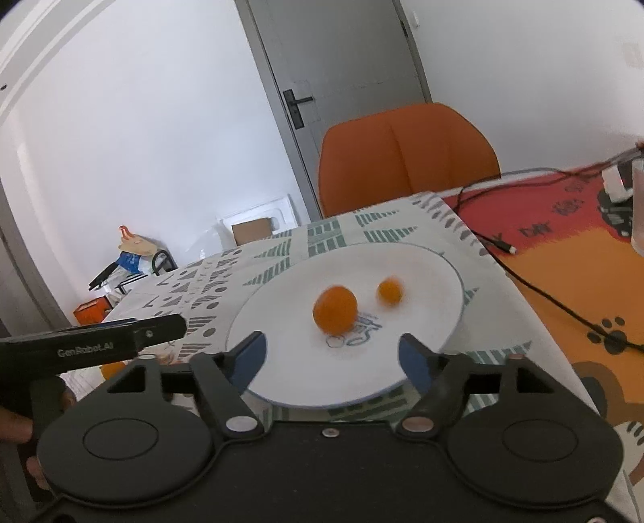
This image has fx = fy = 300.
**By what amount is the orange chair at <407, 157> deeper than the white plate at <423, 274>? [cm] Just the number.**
47.4

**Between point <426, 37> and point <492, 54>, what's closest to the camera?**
point <492, 54>

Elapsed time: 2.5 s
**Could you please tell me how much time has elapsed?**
The elapsed time is 2.5 s.

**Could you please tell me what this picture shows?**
It shows a black gripper in front of a table with a white plate holding two round orange items, with a chair and a door behind it.

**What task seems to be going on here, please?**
Handling round orange items with a gripper

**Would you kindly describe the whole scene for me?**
A white plate with two round orange items sits on a table covered with patterned cloth, and a black gripper is in the foreground. A colourful cover with paw prints and some black cables lie on the right, while assorted items are gathered on the far left. Behind the table are a chair, a closed door and white walls.

